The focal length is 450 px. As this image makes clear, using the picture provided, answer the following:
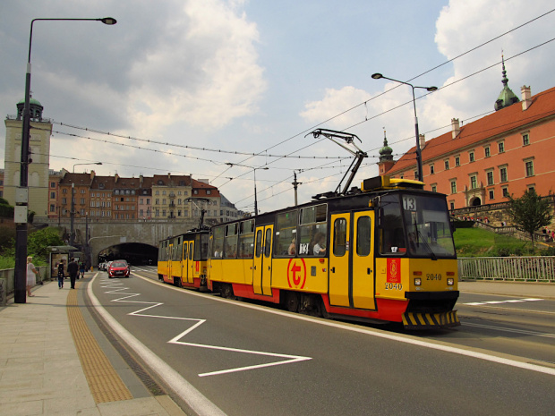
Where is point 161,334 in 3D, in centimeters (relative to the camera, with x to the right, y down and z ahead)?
(-251, 274, 966)

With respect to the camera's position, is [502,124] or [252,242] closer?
[252,242]

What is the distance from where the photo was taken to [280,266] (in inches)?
514

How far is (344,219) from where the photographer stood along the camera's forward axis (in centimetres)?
1034

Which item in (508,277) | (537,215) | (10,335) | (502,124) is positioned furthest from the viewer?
(502,124)

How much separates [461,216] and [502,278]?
40089 millimetres

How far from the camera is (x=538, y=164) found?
2210 inches

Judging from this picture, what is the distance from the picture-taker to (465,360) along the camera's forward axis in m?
6.44

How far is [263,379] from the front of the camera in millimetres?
5785

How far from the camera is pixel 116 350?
7879 mm

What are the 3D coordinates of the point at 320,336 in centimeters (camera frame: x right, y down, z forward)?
(84, 248, 858)

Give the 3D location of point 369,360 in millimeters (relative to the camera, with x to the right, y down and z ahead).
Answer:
(1366, 2265, 6625)

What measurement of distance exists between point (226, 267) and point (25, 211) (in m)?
7.38

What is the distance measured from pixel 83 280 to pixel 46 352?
1258 inches

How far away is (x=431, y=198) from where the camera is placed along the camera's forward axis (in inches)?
381

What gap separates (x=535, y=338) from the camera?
8.42 metres

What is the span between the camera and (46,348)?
307 inches

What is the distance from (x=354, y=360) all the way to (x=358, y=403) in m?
1.87

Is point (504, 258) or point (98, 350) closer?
point (98, 350)

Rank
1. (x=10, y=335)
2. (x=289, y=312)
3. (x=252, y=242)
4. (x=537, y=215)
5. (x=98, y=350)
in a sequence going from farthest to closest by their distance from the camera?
(x=537, y=215) > (x=252, y=242) > (x=289, y=312) > (x=10, y=335) > (x=98, y=350)

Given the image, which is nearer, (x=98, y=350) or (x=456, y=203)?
(x=98, y=350)

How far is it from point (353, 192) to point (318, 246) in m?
1.61

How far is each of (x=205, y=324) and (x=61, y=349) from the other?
362 cm
